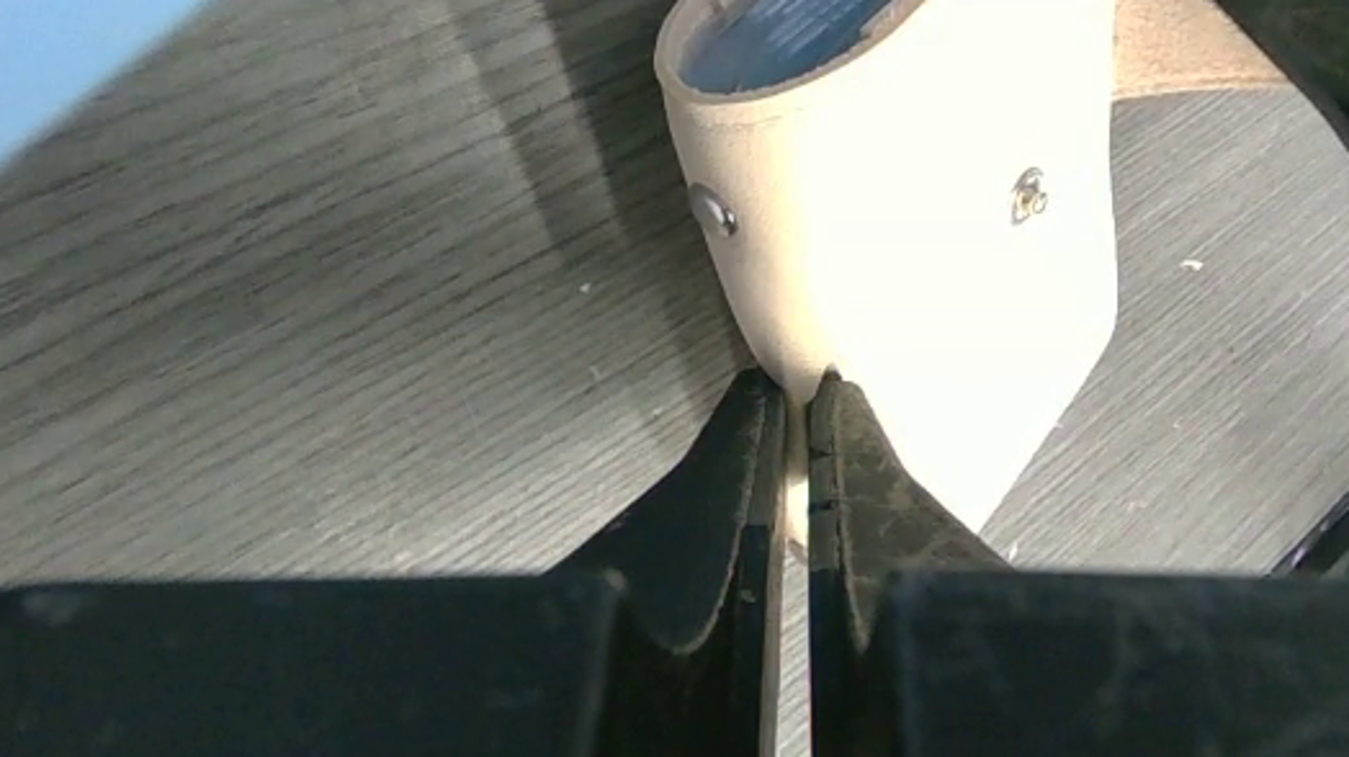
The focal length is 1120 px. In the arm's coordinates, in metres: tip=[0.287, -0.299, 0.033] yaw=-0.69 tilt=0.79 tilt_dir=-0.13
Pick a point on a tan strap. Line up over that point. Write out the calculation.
Tan strap: at (1182, 52)
Where the gripper would land: (708, 339)
Offset right in the picture ≈ 0.080 m
Offset up in the picture ≈ 0.031 m
Picture right, in the arm's axes = (cos(yaw), sin(yaw)) = (cos(-0.69), sin(-0.69)) = (0.771, -0.637)
Picture up, in the arm's axes = (-sin(yaw), cos(yaw)) = (0.637, 0.771)
Move = offset right × picture right + offset up × picture up = 0.080 × (0.771, -0.637) + 0.031 × (0.637, 0.771) = (0.081, -0.027) m
Goal = tip + move = (0.287, -0.299) + (0.081, -0.027) = (0.368, -0.326) m
Length of the move = √(0.081² + (-0.027)²) = 0.085 m
Lined up before moving (within 0.02 m)? 0.085 ≥ 0.02, so no
